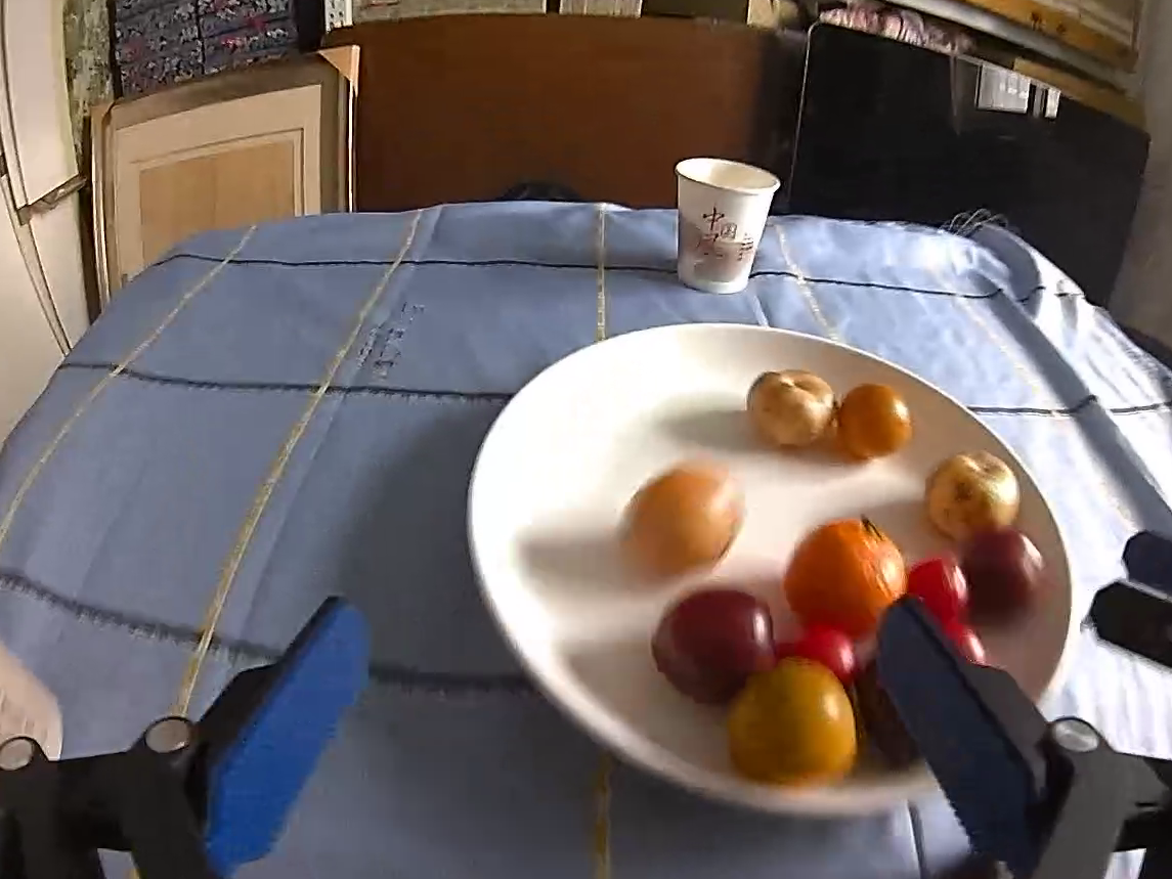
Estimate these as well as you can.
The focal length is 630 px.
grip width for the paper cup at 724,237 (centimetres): 6.2
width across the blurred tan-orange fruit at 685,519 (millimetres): 48
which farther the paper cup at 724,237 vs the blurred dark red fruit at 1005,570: paper cup
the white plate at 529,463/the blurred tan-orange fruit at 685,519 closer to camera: blurred tan-orange fruit
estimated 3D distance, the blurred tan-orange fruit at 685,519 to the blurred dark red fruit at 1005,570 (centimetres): 13.1
